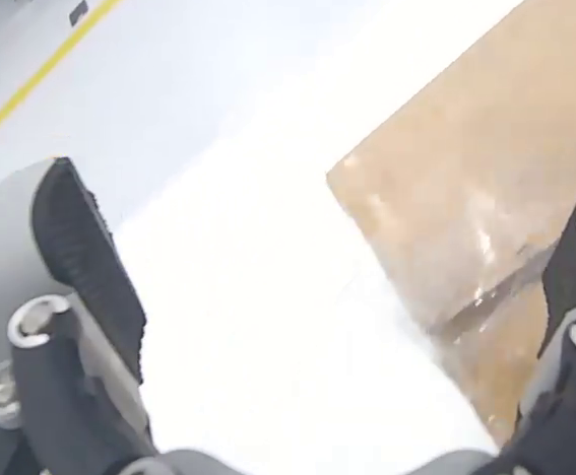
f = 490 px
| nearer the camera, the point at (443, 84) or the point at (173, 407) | The point at (443, 84) |
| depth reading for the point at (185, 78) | 163.7cm |
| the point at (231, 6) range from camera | 161.9cm |
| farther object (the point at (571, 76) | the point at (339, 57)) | The point at (339, 57) |
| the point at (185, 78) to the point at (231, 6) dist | 29.9cm |
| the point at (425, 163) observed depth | 25.4cm |
